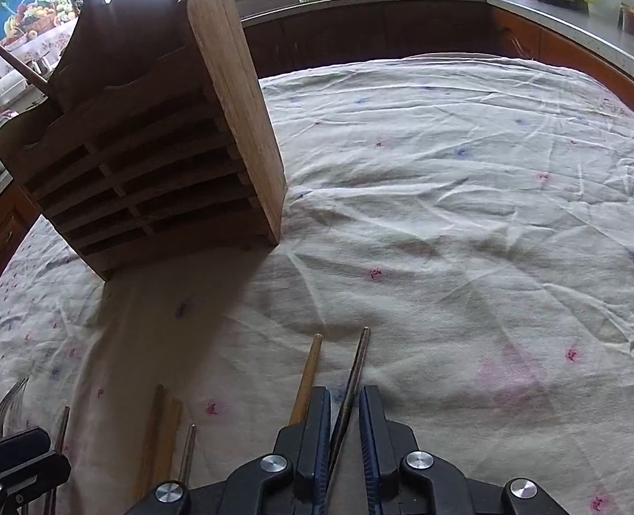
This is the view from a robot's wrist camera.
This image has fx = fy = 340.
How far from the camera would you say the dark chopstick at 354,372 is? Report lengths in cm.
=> 12.8 cm
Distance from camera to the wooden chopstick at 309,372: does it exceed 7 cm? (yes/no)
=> yes
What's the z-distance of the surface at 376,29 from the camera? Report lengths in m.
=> 0.996 m
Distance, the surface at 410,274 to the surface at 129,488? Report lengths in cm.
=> 16.6 cm
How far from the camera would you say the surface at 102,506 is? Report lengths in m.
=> 0.106 m
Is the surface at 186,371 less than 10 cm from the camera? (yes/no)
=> no
